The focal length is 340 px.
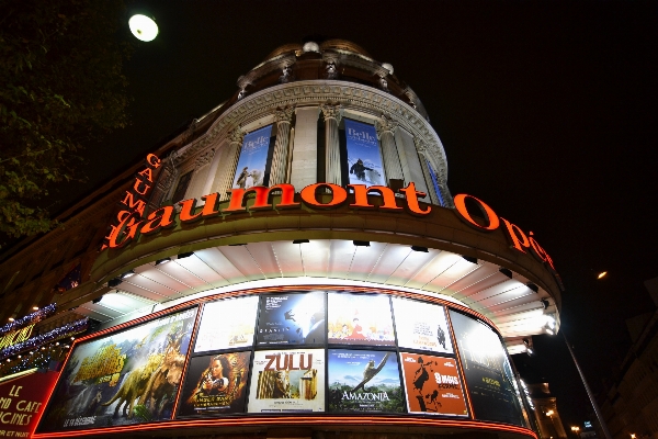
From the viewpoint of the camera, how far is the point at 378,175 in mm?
15398

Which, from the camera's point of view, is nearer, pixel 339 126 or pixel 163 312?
pixel 163 312

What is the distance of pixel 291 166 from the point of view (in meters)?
15.1

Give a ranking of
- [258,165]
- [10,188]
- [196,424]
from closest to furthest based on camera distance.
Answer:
1. [196,424]
2. [10,188]
3. [258,165]

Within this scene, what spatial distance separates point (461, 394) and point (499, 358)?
3550 millimetres

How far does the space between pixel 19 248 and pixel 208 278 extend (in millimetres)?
36230

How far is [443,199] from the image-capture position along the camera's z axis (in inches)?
785

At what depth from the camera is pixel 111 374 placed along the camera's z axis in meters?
11.4

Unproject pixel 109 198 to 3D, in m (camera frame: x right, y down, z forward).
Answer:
(-19.59, -1.91, 30.30)

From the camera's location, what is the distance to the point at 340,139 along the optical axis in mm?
16797

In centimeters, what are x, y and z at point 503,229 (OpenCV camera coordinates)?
(593, 35, 1152)

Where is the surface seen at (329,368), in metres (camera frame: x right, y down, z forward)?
(0.01, 3.90, 8.93)

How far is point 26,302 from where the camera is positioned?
27250 mm

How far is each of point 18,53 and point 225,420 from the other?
1136 cm

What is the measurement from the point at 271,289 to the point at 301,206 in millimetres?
2796

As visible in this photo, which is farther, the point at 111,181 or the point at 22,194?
the point at 111,181

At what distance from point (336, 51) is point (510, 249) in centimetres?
1746

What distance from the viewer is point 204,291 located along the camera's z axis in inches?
494

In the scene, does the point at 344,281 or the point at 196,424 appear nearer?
the point at 196,424

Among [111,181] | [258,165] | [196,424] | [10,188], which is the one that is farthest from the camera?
[111,181]

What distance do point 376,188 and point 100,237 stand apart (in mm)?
25104

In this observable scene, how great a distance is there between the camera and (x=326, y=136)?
1611 cm

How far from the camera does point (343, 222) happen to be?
33.1 feet
